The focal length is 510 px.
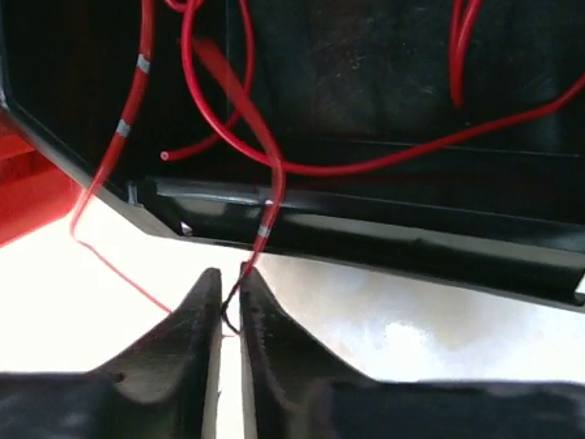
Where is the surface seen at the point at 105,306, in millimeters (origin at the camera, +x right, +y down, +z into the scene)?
(-75, 35, 198)

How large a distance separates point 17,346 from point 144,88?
0.557ft

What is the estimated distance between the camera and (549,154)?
0.123 metres

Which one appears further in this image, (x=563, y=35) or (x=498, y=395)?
(x=563, y=35)

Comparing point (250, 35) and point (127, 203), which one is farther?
point (250, 35)

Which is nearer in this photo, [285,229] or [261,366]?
[261,366]

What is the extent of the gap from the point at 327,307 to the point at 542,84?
83 millimetres

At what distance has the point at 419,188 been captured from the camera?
106 mm

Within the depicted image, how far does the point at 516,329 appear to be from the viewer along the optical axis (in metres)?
0.138

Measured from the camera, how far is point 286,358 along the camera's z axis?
84mm

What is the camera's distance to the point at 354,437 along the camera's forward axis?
0.033m

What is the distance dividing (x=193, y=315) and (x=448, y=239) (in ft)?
0.169

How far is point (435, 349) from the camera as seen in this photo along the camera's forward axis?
0.148 meters

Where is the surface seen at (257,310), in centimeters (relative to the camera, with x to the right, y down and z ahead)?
(-0.7, 1.9, 10.8)

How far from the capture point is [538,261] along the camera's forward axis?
3.74 inches

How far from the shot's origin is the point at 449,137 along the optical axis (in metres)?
0.131

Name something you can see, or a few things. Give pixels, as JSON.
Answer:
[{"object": "red cable", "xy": [280, 167]}]
